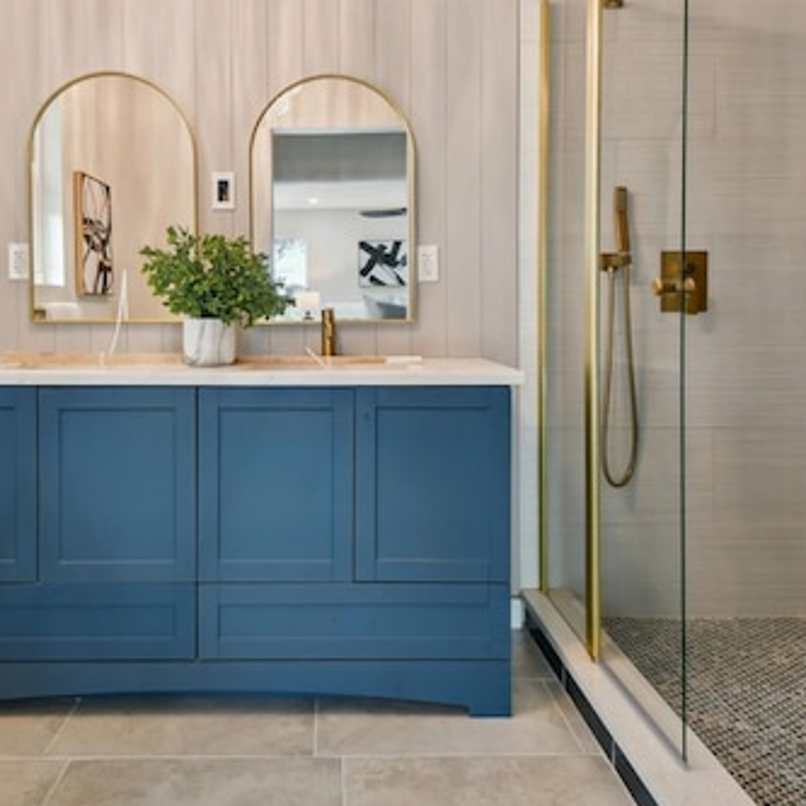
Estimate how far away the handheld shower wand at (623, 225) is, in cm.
182.2
